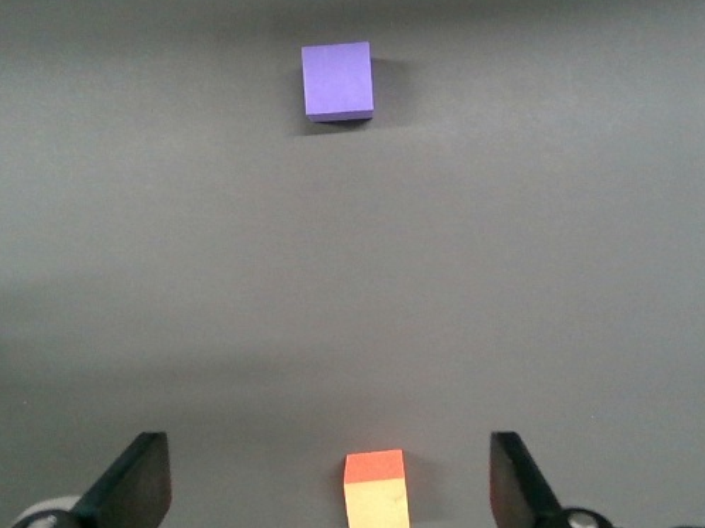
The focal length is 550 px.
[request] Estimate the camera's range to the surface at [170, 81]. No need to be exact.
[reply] 55 centimetres
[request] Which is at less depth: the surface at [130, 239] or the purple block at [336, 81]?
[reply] the purple block at [336, 81]
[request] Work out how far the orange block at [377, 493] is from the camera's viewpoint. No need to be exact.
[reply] 54 centimetres
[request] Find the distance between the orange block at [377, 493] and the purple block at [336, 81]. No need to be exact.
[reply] 40 centimetres
